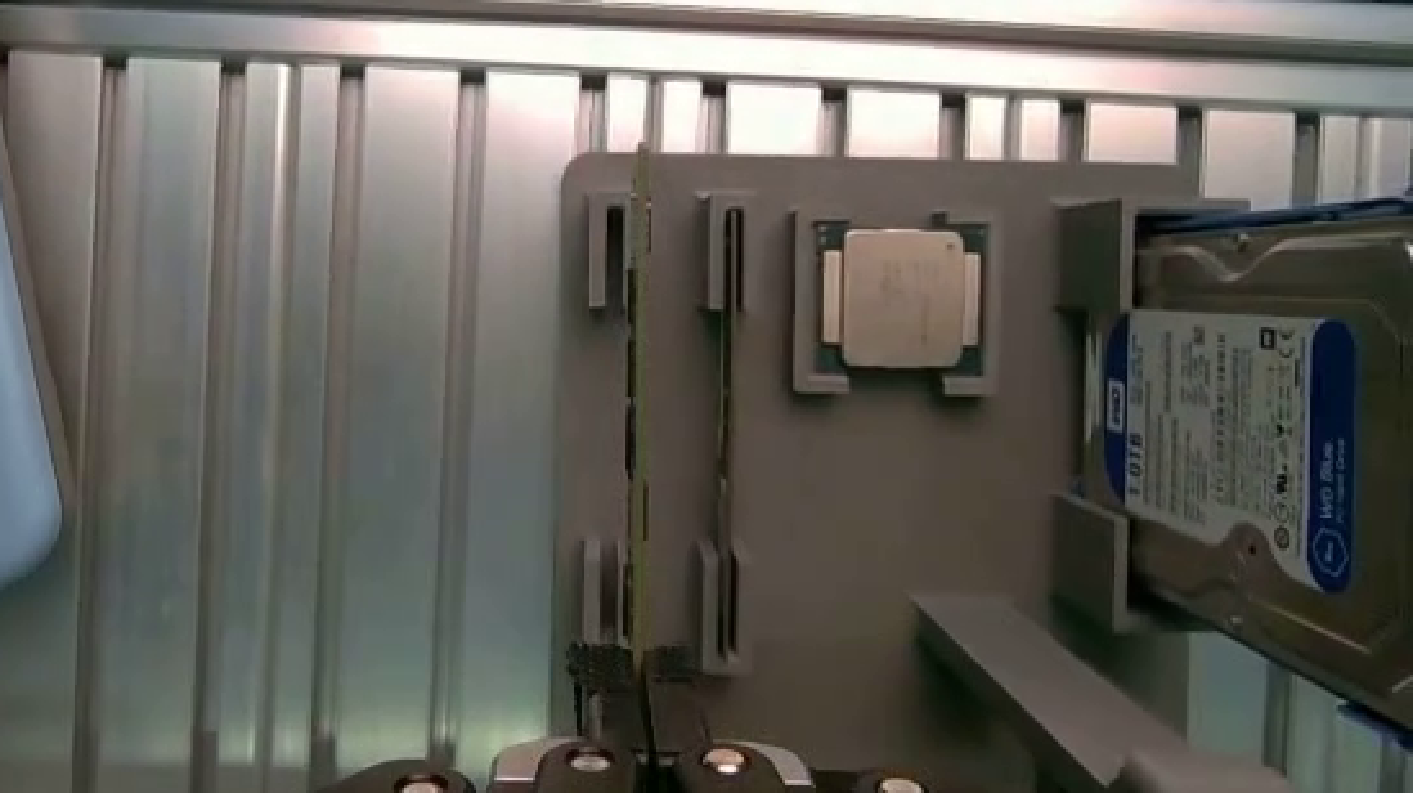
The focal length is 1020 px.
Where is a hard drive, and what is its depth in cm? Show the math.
Position in the image: (1249, 441)
Edge pixels: (1249, 214), (1249, 644)
Size in the image = 644 − 214 = 430 px
True size ≈ 10.5 cm
Depth = focal length × true size / size in the image = 1020 × 10.5 / 430 = 24.9 cm
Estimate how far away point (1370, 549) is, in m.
0.206
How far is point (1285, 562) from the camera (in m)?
0.230
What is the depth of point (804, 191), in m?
0.329
